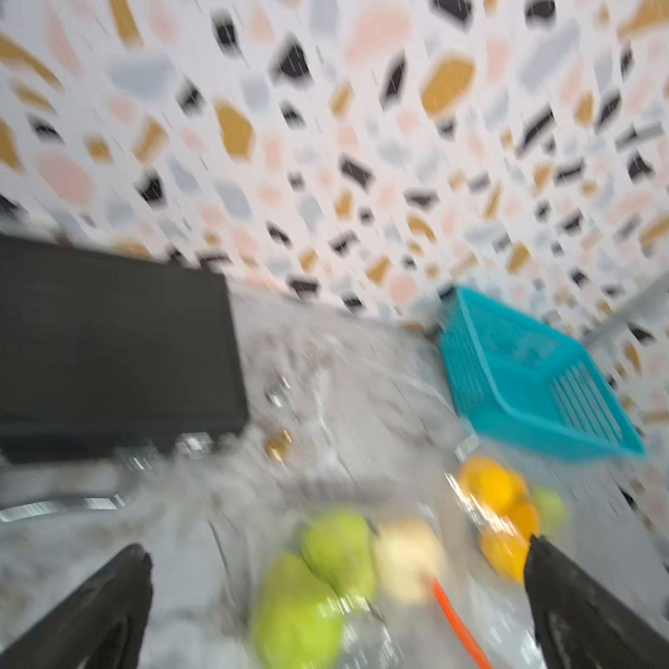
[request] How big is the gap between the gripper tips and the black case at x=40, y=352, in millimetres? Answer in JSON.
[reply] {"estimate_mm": 321}
